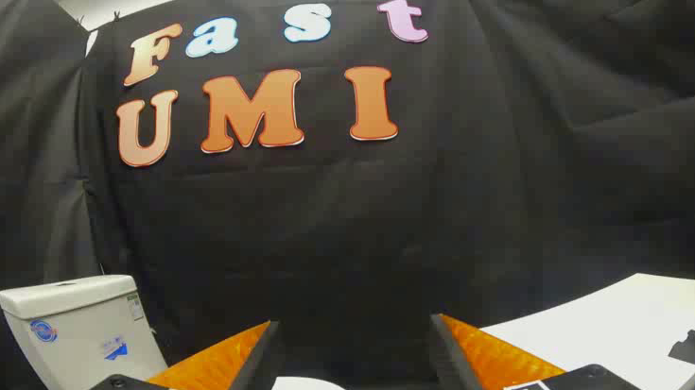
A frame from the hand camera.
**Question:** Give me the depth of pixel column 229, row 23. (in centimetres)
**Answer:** 111.5

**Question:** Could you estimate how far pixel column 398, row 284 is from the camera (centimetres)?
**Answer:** 109.5

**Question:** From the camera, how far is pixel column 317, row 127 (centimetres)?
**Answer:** 110.1

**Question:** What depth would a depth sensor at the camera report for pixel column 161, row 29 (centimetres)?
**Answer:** 110.6

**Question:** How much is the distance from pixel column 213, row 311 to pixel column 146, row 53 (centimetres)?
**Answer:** 143.8

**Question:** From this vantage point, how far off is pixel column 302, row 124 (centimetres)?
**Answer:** 110.0

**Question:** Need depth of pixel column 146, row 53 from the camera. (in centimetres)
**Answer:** 109.3

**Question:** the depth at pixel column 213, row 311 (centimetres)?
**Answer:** 111.9

